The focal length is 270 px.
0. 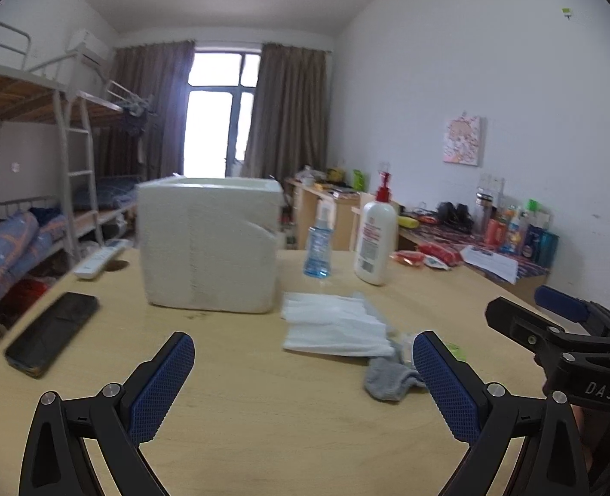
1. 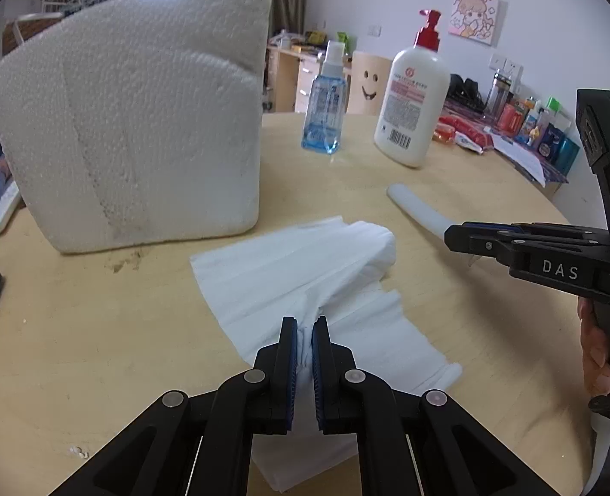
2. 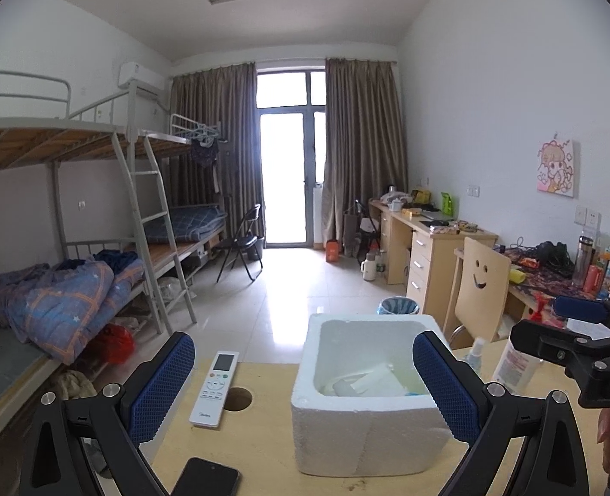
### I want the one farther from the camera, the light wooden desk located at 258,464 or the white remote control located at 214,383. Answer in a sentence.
Comparing the white remote control located at 214,383 and the light wooden desk located at 258,464, the more distant object is the white remote control.

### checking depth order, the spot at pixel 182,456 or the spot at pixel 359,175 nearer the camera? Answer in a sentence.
Comparing the spot at pixel 182,456 and the spot at pixel 359,175, the smaller distance from the camera belongs to the spot at pixel 182,456.

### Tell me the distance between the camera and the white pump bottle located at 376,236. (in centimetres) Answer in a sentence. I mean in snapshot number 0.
The distance from the camera to the white pump bottle located at 376,236 is 44.3 cm.

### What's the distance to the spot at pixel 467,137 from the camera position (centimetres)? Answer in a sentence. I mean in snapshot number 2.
The estimated depth of the spot at pixel 467,137 from the camera is 177.7 cm.

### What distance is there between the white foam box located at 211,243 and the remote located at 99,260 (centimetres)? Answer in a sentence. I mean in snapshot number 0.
A straight line from the white foam box located at 211,243 to the remote located at 99,260 would be 28.1 cm long.

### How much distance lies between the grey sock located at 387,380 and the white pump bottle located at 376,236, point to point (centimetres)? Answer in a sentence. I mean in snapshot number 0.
The Euclidean distance from the grey sock located at 387,380 to the white pump bottle located at 376,236 measures 27.0 cm.

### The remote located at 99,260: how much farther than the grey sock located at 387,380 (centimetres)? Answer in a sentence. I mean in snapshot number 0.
With the grey sock located at 387,380 set to zero depth, the remote located at 99,260 sits at 16.0 cm.

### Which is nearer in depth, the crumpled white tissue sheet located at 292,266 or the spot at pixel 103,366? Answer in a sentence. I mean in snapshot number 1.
Between the crumpled white tissue sheet located at 292,266 and the spot at pixel 103,366, the one more in the foreground is the spot at pixel 103,366.

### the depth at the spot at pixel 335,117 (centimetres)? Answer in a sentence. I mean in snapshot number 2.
The camera sees the spot at pixel 335,117 at a depth of 322.6 cm.

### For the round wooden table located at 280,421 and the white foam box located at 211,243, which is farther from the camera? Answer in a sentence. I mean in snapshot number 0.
Of the round wooden table located at 280,421 and the white foam box located at 211,243, the one with the larger depth is the white foam box.

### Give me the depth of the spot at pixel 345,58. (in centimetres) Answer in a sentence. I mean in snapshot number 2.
The depth of the spot at pixel 345,58 is 300.8 cm.

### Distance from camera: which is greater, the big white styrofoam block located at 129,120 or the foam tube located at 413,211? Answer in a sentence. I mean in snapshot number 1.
Between the big white styrofoam block located at 129,120 and the foam tube located at 413,211, the greater distance from the camera belongs to the foam tube.

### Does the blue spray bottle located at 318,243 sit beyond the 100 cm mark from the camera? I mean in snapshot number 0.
Nope.

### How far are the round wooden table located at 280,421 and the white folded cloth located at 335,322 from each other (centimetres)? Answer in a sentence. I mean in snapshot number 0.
The real-world distance between the round wooden table located at 280,421 and the white folded cloth located at 335,322 is approximately 12.9 cm.

